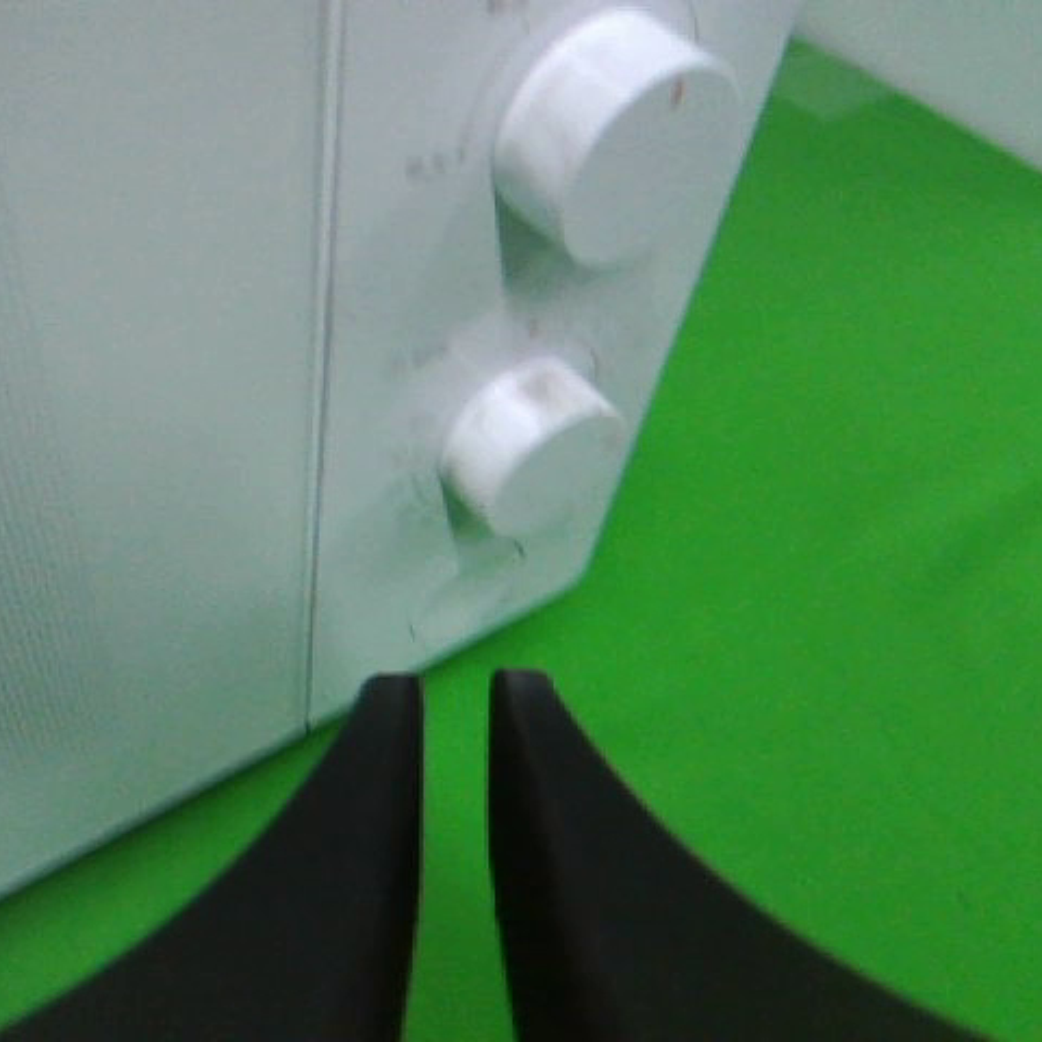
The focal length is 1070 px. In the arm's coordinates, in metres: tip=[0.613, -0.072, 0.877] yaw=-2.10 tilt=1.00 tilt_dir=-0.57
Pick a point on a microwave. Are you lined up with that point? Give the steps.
Microwave: pixel (215, 341)
Where the gripper would land, going straight down: (390, 1024)
Offset right in the image ≈ -0.040 m
Offset up in the image ≈ 0.084 m
Image right, in the arm's axes = (cos(yaw), sin(yaw)) = (cos(-2.10), sin(-2.10)) = (-0.505, -0.863)
Image up, in the arm's axes = (-sin(yaw), cos(yaw)) = (0.863, -0.505)
Move = offset right × image right + offset up × image up = -0.040 × (-0.505, -0.863) + 0.084 × (0.863, -0.505) = (0.093, -0.008) m
Target = tip + move = (0.613, -0.072) + (0.093, -0.008) = (0.706, -0.080) m
Distance to move = √(0.093² + (-0.008)²) = 0.093 m
Lined up (within 0.02 m)? 0.093 ≥ 0.02, so no
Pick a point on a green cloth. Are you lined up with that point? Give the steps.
Green cloth: pixel (854, 639)
Where the gripper would land, going straight down: (390, 1024)
Offset right in the image ≈ 0.145 m
Offset up in the image ≈ 0.117 m
Image right, in the arm's axes = (cos(yaw), sin(yaw)) = (cos(-2.10), sin(-2.10)) = (-0.505, -0.863)
Image up, in the arm's axes = (-sin(yaw), cos(yaw)) = (0.863, -0.505)
Move = offset right × image right + offset up × image up = 0.145 × (-0.505, -0.863) + 0.117 × (0.863, -0.505) = (0.028, -0.184) m
Target = tip + move = (0.613, -0.072) + (0.028, -0.184) = (0.641, -0.256) m
Distance to move = √(0.028² + (-0.184)²) = 0.186 m
Lined up (within 0.02 m)? 0.186 ≥ 0.02, so no
